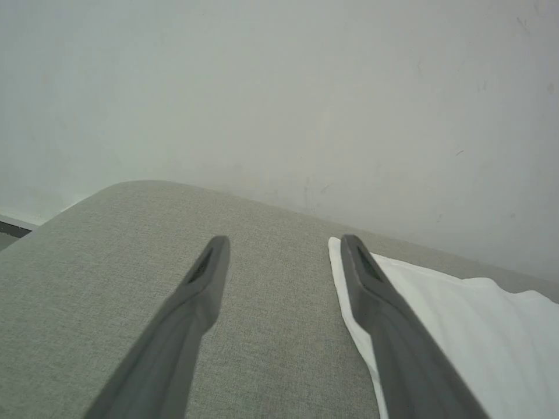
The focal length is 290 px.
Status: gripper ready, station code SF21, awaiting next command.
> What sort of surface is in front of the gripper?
It is a grey, fabric-like surface with a rounded corner, set against a wall.
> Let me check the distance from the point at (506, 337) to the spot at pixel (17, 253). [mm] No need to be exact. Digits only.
483
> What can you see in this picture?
A white cloth, a grey fabric-like surface, a pale wall and two dark gripper fingers.
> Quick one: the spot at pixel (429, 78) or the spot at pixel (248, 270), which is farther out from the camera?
spot at pixel (429, 78)
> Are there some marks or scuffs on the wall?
Yes, a few.
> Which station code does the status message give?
SF21
